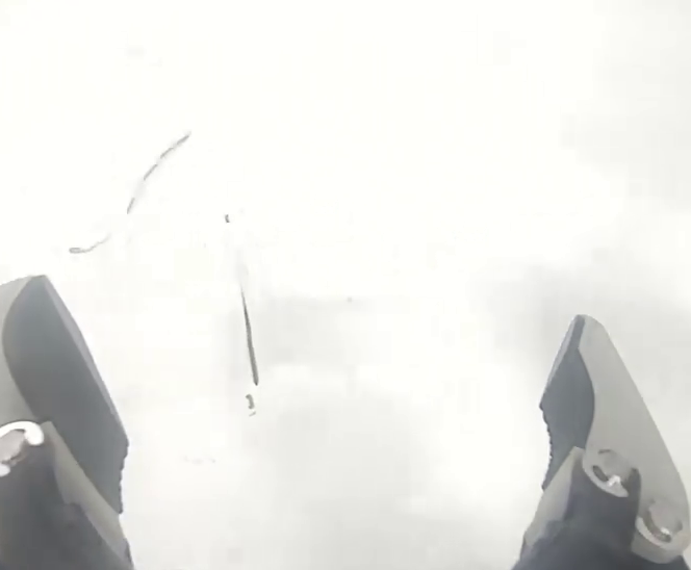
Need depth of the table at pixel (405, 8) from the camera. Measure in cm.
27.7 cm
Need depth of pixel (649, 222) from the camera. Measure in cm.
26.9 cm
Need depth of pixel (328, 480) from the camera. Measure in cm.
26.6 cm
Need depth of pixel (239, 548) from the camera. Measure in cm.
26.5 cm
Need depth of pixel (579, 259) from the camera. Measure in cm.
26.9 cm
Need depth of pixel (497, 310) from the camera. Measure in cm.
26.9 cm
